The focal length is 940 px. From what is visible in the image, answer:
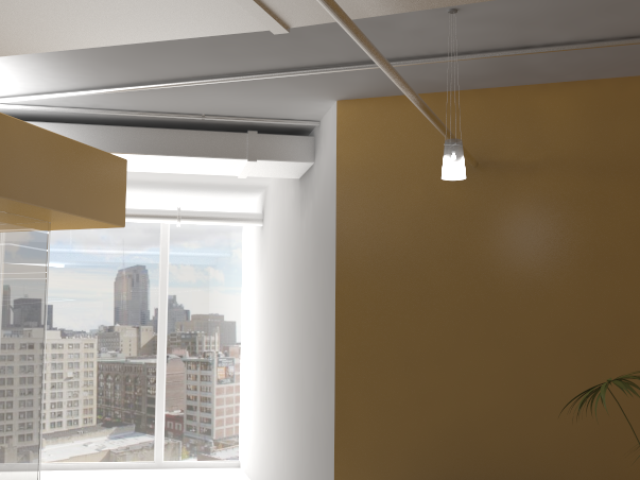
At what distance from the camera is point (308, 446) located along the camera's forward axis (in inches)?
400

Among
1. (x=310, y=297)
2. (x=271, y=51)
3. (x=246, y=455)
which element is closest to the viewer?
(x=271, y=51)

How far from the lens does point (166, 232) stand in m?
16.8

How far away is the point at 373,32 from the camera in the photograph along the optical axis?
7268mm

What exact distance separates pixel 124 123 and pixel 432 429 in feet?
15.3

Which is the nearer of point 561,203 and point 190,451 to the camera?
point 561,203

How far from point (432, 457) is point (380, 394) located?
2.42ft

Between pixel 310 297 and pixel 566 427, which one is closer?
pixel 566 427

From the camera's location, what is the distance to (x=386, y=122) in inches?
357

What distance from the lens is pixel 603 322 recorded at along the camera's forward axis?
820 cm

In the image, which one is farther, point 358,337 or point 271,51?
point 358,337

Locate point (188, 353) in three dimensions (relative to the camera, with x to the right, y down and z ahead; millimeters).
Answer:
(-2331, 2003, 16657)

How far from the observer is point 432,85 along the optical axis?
28.5 feet

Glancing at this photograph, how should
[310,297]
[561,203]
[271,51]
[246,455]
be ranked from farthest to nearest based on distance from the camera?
[246,455] → [310,297] → [561,203] → [271,51]

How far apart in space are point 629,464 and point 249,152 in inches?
195

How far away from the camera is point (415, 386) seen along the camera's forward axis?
8.67 metres

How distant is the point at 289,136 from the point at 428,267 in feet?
8.14

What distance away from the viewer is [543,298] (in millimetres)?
8383

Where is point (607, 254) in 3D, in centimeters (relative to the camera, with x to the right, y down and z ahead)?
(252, 13, 825)

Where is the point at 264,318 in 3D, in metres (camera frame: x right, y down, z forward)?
(-0.82, 1.16, 13.95)

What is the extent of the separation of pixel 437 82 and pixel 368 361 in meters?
2.66

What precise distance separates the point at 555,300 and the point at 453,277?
0.93 metres

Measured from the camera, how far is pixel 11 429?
8.52 metres
